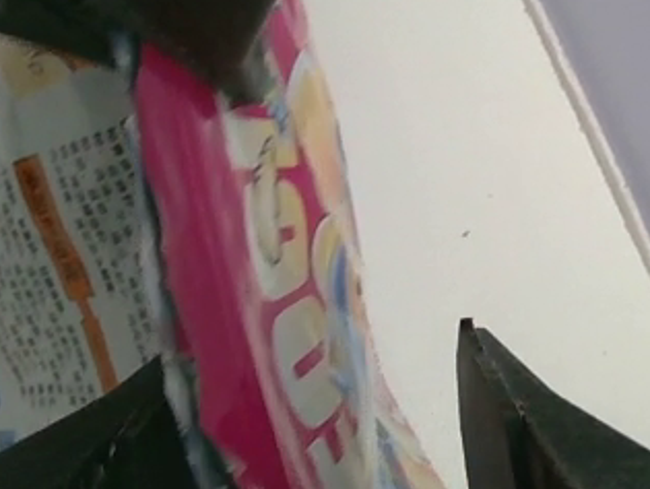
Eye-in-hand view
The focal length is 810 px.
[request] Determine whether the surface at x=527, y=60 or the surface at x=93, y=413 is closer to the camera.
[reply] The surface at x=93, y=413
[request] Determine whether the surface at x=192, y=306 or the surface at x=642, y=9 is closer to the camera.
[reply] The surface at x=192, y=306
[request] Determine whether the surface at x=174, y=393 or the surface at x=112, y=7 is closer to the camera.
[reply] The surface at x=112, y=7
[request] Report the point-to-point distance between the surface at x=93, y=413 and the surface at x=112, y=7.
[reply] 51 mm
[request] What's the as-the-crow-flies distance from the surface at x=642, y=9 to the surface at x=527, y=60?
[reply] 80 mm
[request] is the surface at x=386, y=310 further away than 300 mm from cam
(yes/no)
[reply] Yes
